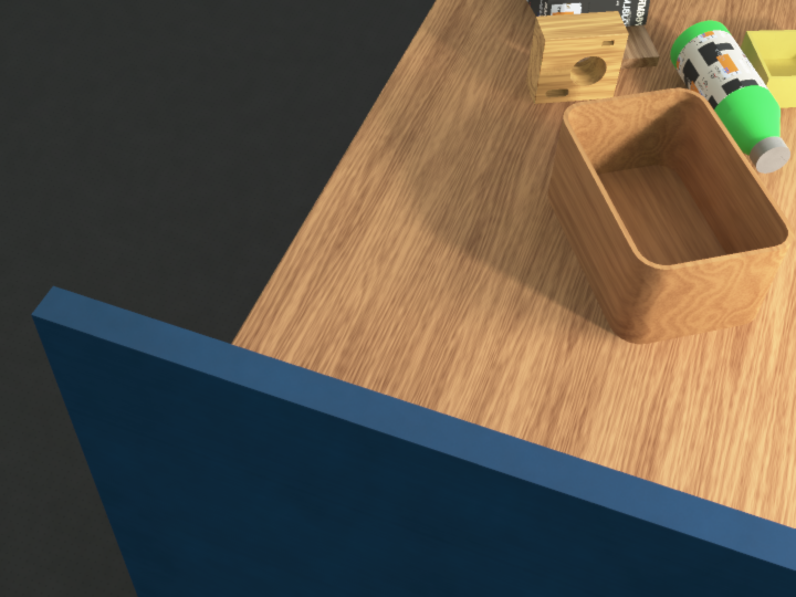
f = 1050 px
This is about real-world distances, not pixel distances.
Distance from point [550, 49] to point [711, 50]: 147 mm
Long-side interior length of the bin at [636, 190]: 172 mm
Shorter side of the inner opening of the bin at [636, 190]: 114 mm
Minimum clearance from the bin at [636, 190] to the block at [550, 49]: 91 mm
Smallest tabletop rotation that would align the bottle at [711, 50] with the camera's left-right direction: 77°
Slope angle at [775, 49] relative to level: 90°
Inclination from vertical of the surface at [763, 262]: 0°
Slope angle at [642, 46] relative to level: 0°
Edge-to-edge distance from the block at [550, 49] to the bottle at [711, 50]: 59 mm
